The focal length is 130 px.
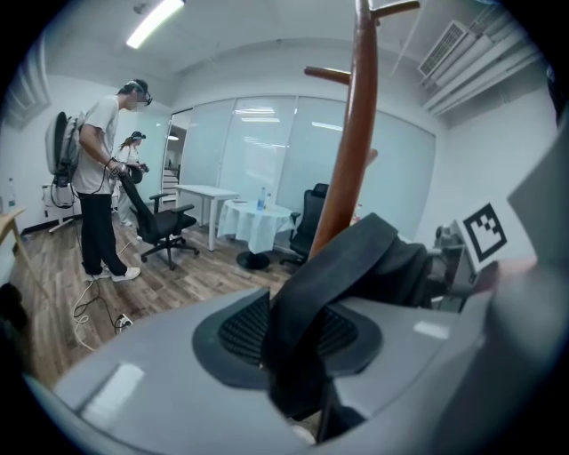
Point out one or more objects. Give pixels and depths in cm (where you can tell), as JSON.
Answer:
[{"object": "garment", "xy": [356, 257]}, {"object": "rack pole", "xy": [356, 132], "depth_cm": 10.4}]

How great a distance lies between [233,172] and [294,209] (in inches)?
45.85

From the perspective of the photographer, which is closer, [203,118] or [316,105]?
[316,105]

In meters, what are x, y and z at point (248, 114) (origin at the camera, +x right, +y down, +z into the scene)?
(-0.593, -1.771, 1.775)

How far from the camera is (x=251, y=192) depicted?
2.027 meters

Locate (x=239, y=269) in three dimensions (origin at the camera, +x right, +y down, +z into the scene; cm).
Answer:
(-53.8, 54.4, 149.0)

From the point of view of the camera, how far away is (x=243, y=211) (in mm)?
1151

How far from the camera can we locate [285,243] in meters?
2.075

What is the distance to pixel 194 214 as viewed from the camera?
235.2cm

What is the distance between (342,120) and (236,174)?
1.783 metres

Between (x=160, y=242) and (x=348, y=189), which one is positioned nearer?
(x=348, y=189)

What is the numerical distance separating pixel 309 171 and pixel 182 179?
2560 mm

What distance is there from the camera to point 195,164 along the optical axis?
218.9 cm

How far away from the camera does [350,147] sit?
0.358 ft

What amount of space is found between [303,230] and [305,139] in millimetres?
1265

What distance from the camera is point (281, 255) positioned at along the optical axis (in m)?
1.985

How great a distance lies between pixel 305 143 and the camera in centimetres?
170.8

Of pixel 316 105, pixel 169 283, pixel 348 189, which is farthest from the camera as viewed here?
pixel 316 105
